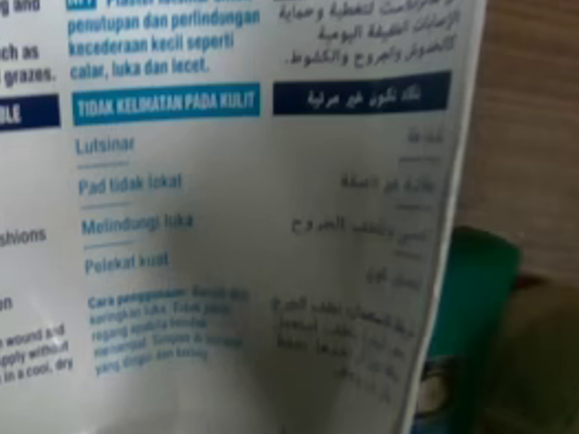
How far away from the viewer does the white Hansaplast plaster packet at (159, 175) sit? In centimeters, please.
9.2

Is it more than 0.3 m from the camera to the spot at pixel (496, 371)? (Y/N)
N

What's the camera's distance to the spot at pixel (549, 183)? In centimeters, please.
20.4

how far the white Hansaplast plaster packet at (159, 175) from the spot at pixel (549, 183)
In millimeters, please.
139

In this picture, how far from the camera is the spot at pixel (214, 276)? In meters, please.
0.094

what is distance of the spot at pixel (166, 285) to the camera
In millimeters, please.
93

